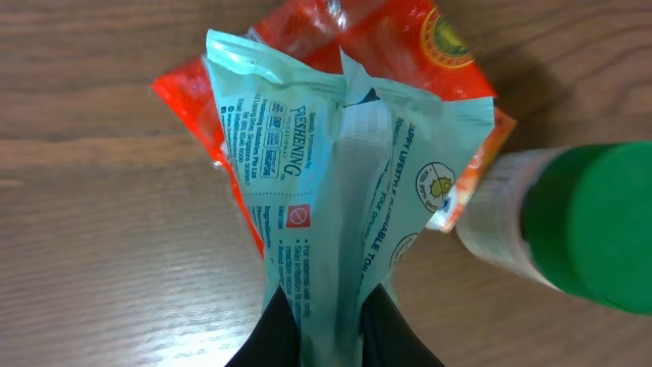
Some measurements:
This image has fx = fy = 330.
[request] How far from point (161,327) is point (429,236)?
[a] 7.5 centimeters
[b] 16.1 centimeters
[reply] [b]
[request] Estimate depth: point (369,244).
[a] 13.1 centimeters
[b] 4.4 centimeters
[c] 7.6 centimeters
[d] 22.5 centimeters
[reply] [c]
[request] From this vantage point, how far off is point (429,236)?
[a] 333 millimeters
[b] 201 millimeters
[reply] [b]
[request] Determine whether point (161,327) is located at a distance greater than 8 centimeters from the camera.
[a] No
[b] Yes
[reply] [b]
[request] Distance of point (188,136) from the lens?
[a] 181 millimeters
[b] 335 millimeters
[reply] [a]
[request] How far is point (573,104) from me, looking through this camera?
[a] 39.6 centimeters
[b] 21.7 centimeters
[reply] [b]
